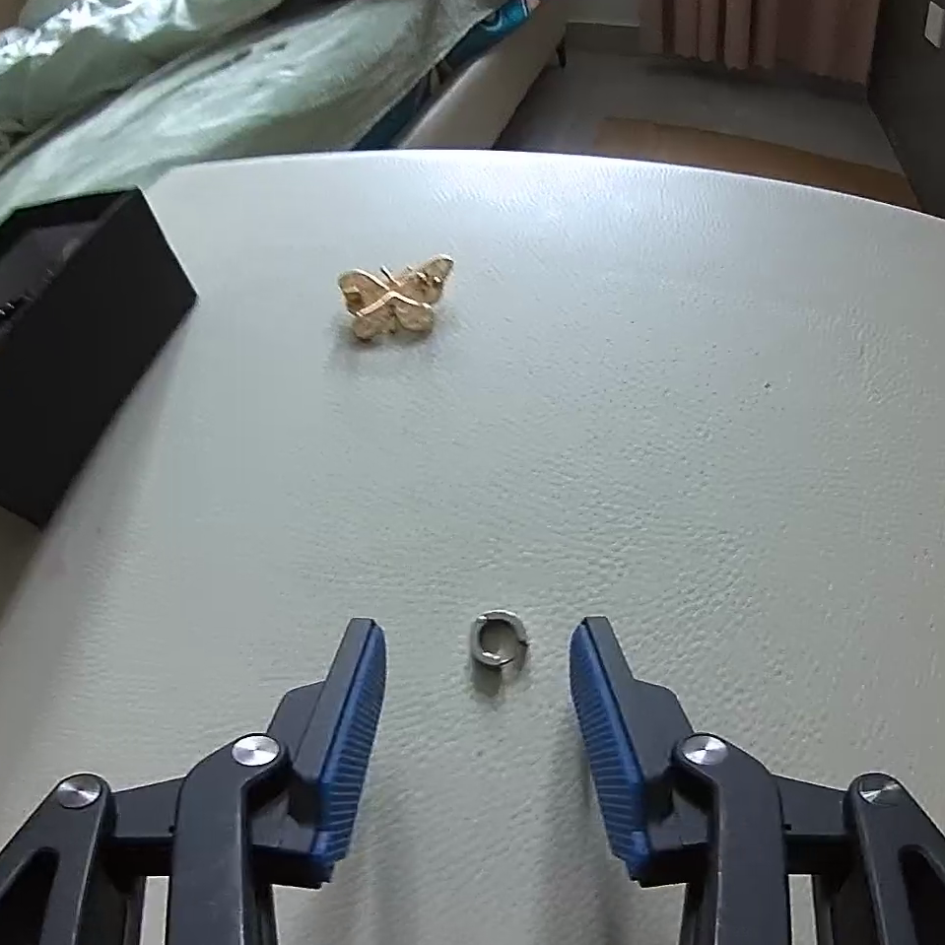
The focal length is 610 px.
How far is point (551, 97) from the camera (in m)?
1.214
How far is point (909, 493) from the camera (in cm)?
13.3
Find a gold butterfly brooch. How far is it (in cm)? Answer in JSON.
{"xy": [384, 303], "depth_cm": 19.6}
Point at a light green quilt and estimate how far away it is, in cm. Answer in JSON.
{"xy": [132, 73], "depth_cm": 50.4}
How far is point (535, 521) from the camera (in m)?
0.150
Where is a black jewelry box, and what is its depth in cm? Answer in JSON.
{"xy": [100, 291], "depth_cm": 17.6}
